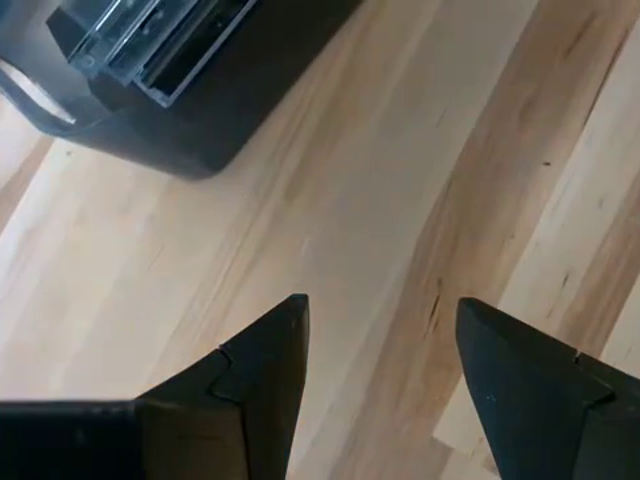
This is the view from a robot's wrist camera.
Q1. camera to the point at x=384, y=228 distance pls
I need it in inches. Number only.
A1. 7.8

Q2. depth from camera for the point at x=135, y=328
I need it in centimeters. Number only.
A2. 22.6

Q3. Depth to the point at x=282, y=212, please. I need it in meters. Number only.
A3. 0.215

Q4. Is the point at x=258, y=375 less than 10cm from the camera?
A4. yes

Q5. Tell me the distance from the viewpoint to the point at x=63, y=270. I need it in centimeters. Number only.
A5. 24.6

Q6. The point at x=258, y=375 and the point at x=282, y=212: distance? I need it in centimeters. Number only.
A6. 15.3

